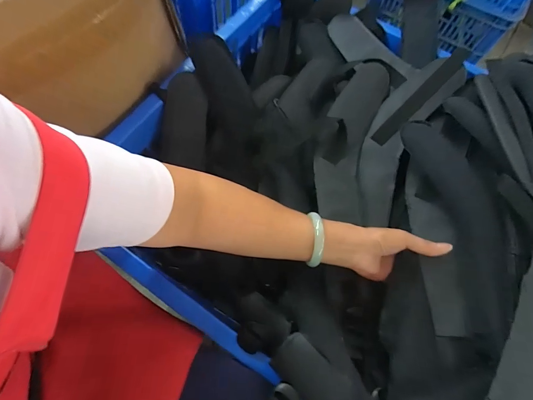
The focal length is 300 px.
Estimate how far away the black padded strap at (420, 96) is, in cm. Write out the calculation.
Edge pixels: (467, 50), (375, 142)
Real size ≈ 22.1 cm
Size in pixels = √((467 - 375)² + (142 - 50)²) = 130 px
Distance = focal length · real size / size in pixels = 300 · 22.1 / 130 = 51.0 cm
